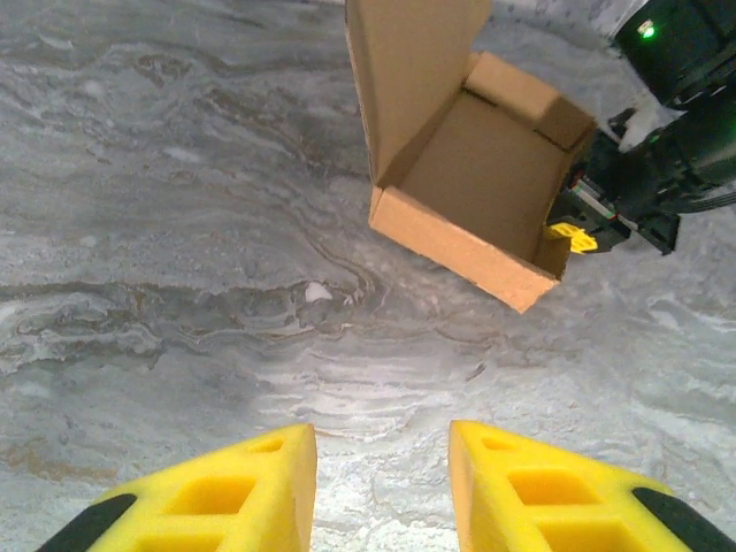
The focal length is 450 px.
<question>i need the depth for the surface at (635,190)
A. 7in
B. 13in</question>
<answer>B.</answer>
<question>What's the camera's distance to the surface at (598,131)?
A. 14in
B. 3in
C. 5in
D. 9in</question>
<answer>A.</answer>
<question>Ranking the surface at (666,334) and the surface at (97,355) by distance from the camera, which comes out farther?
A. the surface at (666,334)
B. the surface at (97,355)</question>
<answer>A.</answer>
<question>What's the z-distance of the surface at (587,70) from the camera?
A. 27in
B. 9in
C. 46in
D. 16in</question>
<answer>A.</answer>
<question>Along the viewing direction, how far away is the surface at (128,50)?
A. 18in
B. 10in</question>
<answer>A.</answer>
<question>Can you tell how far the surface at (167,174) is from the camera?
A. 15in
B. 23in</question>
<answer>A.</answer>
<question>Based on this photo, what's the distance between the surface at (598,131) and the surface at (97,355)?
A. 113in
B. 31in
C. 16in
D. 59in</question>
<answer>C.</answer>
